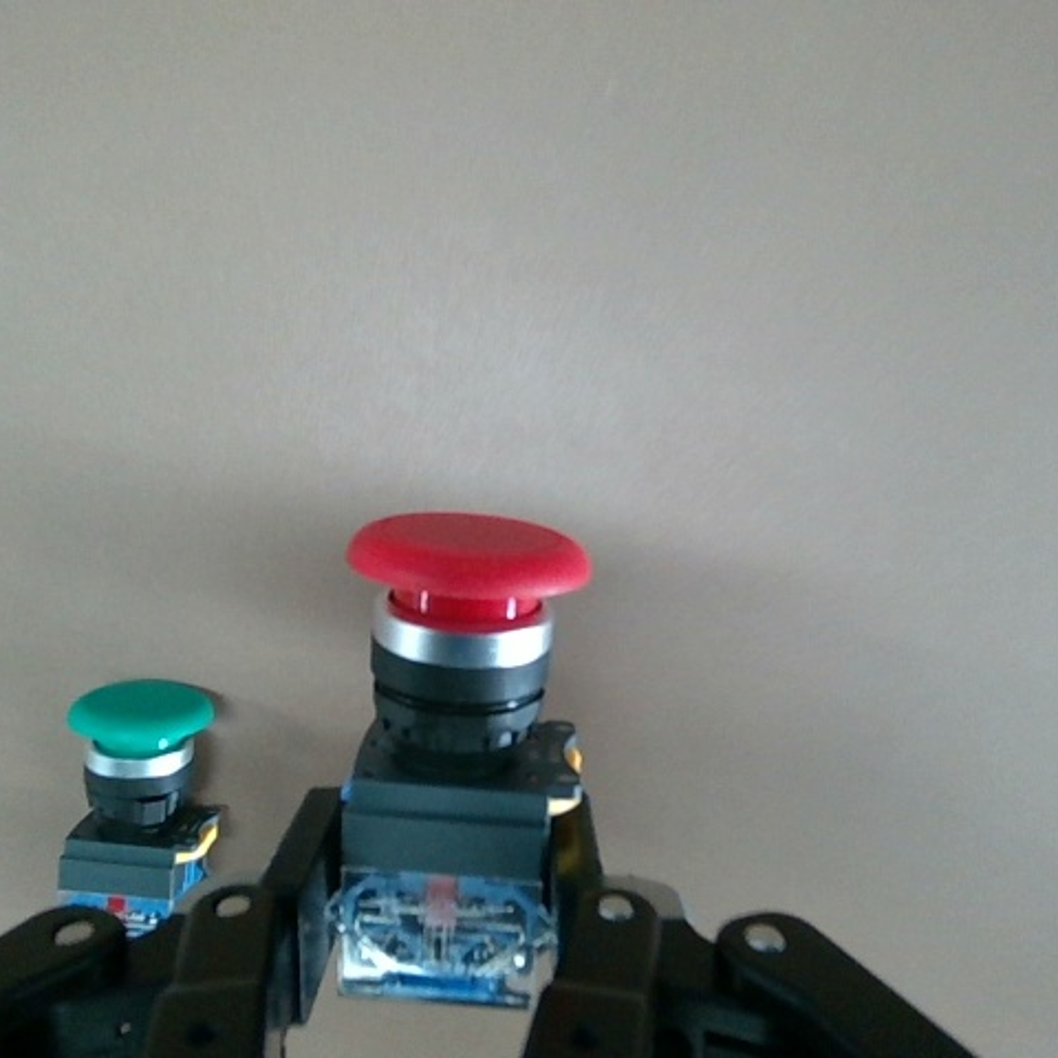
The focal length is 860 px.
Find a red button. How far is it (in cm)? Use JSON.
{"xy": [466, 558], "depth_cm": 13.6}
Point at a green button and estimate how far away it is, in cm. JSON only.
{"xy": [139, 715], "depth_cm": 23.6}
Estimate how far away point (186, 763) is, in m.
0.243
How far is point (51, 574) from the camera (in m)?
0.257
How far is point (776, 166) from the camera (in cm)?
24.8
